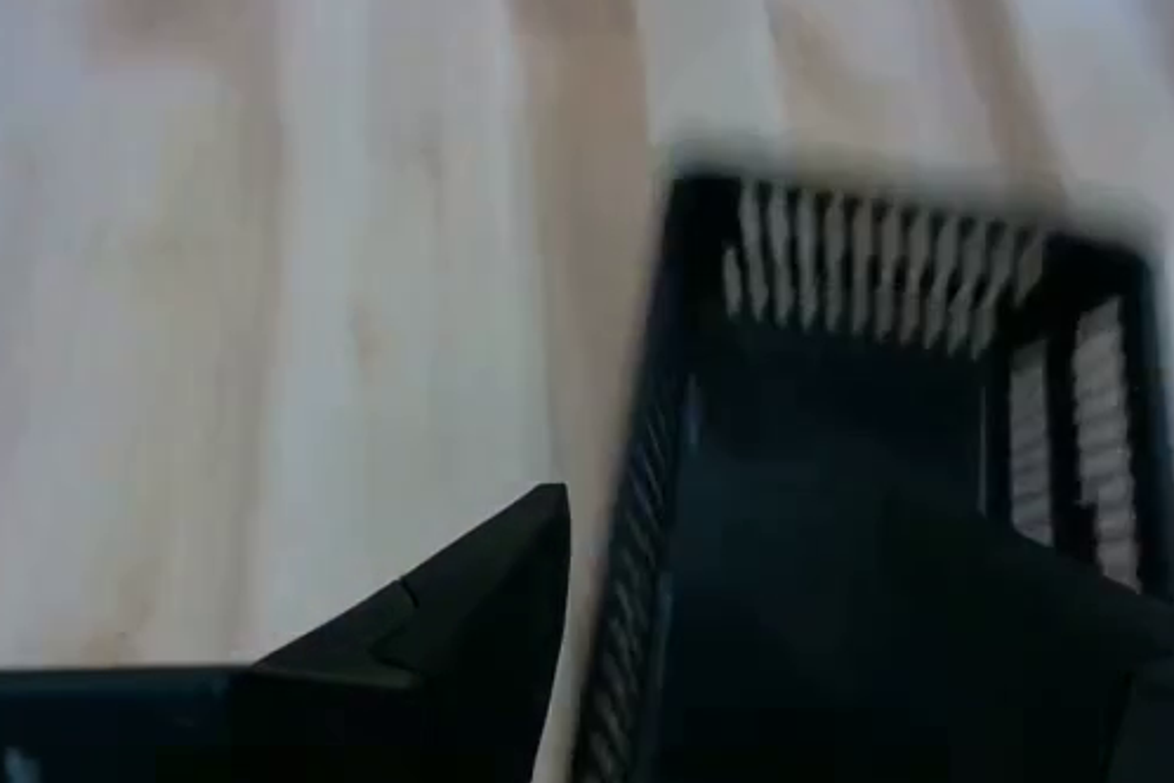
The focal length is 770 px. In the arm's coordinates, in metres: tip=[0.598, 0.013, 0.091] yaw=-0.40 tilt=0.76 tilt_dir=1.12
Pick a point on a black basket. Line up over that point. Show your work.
Black basket: pixel (906, 338)
Going straight down, the gripper lands at: (677, 601)
Gap right in the picture ≈ 0.066 m
Gap up in the picture ≈ 0.073 m
Picture right, in the arm's axes = (cos(yaw), sin(yaw)) = (cos(-0.40), sin(-0.40)) = (0.921, -0.389)
Picture up, in the arm's axes = (-sin(yaw), cos(yaw)) = (0.389, 0.921)
Move = gap right × picture right + gap up × picture up = 0.066 × (0.921, -0.389) + 0.073 × (0.389, 0.921) = (0.089, 0.042) m
Goal = tip + move = (0.598, 0.013) + (0.089, 0.042) = (0.687, 0.055) m
Length of the move = √(0.089² + 0.042²) = 0.098 m
Lined up to begin with (within 0.02 m)? 0.098 ≥ 0.02, so no
